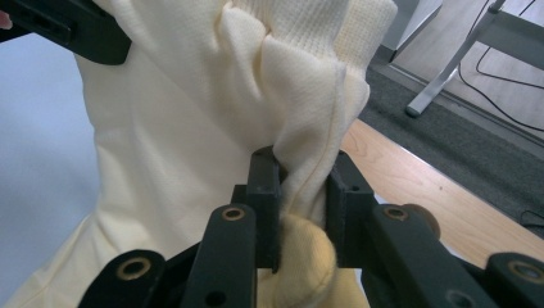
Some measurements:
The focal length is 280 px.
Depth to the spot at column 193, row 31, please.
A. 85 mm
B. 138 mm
A. 85 mm
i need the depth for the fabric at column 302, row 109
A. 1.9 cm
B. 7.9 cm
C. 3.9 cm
B. 7.9 cm
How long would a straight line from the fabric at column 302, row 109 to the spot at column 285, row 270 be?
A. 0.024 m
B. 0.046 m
B. 0.046 m
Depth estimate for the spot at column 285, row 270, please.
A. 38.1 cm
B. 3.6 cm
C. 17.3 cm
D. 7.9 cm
D. 7.9 cm
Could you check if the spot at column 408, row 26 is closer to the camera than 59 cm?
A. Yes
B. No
B. No
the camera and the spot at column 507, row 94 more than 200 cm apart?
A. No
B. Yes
A. No
